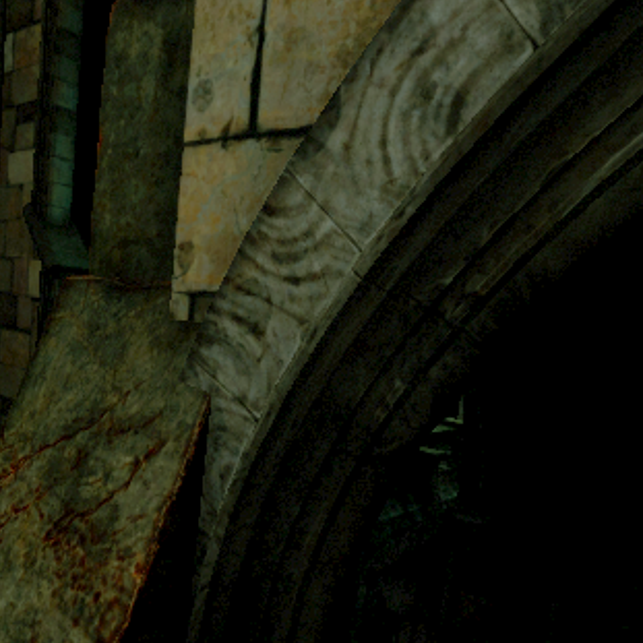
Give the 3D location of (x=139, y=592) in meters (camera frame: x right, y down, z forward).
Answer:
(-0.41, 0.62, 1.40)

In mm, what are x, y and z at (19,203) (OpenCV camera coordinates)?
(-5546, -2112, 11954)

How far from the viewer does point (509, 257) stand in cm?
128

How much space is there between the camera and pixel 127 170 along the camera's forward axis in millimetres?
1986

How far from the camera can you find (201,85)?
1.71 meters

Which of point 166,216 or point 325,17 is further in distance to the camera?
point 166,216

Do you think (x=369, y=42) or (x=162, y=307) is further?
(x=162, y=307)

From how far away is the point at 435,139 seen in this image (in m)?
1.24

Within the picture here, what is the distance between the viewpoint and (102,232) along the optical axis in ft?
6.71

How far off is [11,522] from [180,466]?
0.63 meters

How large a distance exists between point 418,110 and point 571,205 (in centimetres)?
32

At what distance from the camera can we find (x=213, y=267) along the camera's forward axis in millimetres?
1652

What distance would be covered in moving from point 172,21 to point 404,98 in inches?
36.1

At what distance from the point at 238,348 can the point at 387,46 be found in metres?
0.67

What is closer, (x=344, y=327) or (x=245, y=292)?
(x=344, y=327)

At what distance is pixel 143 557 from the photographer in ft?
4.71

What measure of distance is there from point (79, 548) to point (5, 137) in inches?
499

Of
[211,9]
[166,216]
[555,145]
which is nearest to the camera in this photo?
[555,145]

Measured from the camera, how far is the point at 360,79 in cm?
136

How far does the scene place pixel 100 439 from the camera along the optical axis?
1.69 meters

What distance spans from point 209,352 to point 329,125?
22.3 inches

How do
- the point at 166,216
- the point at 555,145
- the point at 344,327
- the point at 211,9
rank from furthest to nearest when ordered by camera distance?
the point at 166,216 > the point at 211,9 > the point at 344,327 > the point at 555,145

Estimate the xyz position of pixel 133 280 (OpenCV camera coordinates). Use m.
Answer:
(-0.56, -0.12, 1.94)
